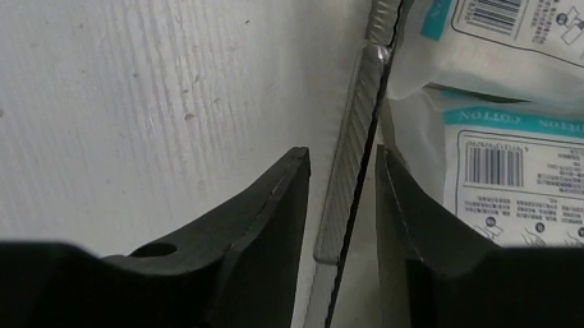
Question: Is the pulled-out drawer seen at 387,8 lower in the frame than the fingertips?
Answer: No.

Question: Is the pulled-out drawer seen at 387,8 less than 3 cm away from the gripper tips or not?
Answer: No.

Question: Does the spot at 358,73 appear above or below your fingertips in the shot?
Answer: Above.

